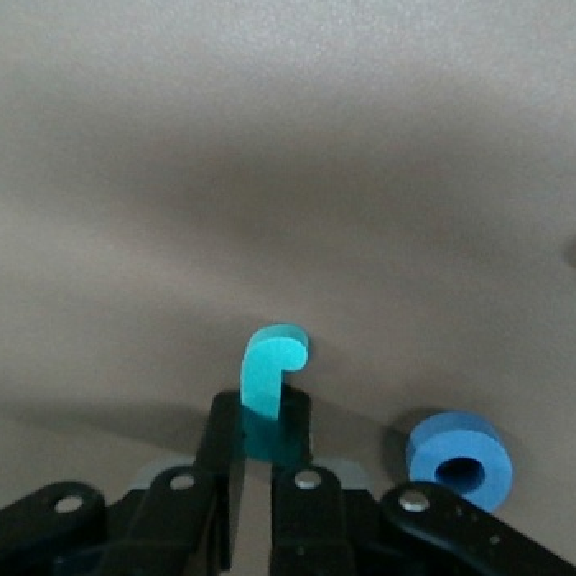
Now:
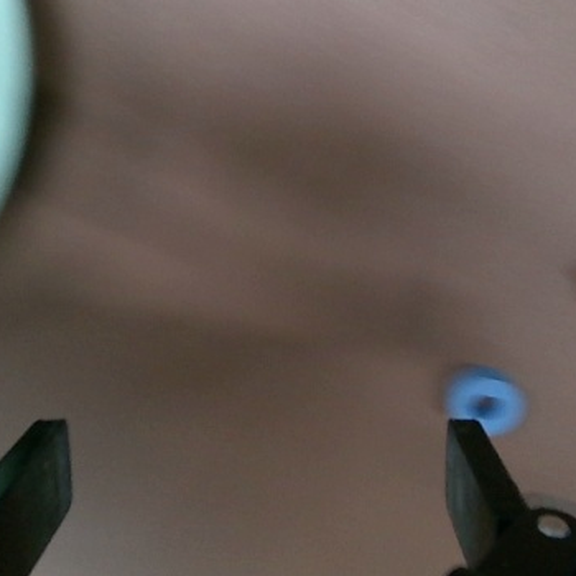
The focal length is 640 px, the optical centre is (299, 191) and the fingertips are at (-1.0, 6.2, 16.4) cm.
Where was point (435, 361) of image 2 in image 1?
[384, 408]
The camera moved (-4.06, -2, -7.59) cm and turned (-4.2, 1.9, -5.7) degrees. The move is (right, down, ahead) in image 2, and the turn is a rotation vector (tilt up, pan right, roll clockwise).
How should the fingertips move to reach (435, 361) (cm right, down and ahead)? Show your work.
In image 1: (384, 408)
Lens distortion: small
With the camera's turn undone = (384, 408) rotated by (4.2, -1.9, 5.7) degrees = (342, 362)
Disparity in x = 342 - 435 = -93 px
Pixels from centre = 342 - 299 = 43 px
Depth = (focal length * move right - pixels from centre * move ahead) / disparity = (640 * (-4.06) - 43 * (-7.59)) / (-93) = (-2598.4 - (-326.37)) / (-93) = -2272.03 / (-93) = 24.4 cm
Right of the camera = (x - centre x) * depth / focal length = (435 - 299) * 24.4 / 640 = 5.2 cm
Down from the camera = (y - centre y) * depth / focal length = (361 - 191) * 24.4 / 640 = 6.5 cm
From the fingertips = (right, down, depth) - fingertips = (5.2, 6.5, 24.4) - (-1.0, 6.2, 16.4) = (6.2, 0.3, 8.0) cm
Between the fingers? no
